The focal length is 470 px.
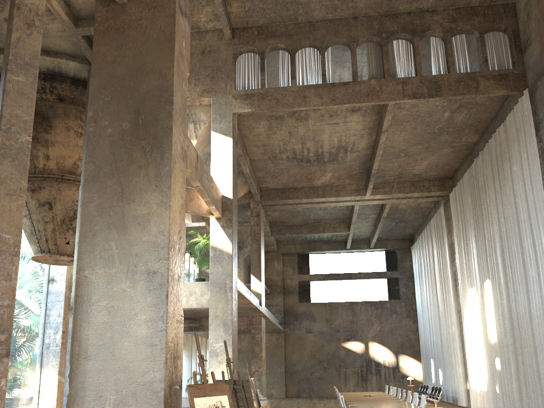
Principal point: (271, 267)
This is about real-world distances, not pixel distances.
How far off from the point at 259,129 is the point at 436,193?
8688mm

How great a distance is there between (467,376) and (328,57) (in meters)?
13.1

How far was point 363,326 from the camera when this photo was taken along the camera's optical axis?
28.0 metres

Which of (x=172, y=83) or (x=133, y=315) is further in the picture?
(x=172, y=83)

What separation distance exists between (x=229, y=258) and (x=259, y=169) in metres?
7.08

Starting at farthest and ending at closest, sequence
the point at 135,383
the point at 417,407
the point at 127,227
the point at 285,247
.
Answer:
the point at 285,247
the point at 417,407
the point at 127,227
the point at 135,383

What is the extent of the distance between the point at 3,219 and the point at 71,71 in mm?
3681

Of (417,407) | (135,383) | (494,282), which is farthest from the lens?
(494,282)

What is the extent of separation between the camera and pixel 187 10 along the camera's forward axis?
21.1 feet

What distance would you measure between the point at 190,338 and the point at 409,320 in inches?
514

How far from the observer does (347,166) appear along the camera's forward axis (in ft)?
59.6

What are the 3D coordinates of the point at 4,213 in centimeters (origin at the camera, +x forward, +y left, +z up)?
(483, 277, 56)

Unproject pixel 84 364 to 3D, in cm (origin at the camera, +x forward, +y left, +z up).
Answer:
(509, 205, -106)

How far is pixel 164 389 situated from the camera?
4948mm

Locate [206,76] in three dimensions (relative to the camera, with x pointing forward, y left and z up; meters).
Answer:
(13.56, 1.89, 5.54)

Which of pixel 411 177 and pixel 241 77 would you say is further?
pixel 411 177

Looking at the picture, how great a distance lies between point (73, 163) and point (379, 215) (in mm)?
18061

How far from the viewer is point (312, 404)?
22.2m

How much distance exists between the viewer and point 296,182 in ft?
64.7

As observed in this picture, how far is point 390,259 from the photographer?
28.7 m

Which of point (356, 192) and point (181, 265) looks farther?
point (356, 192)

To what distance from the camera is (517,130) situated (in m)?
12.8

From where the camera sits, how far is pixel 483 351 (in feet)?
53.0
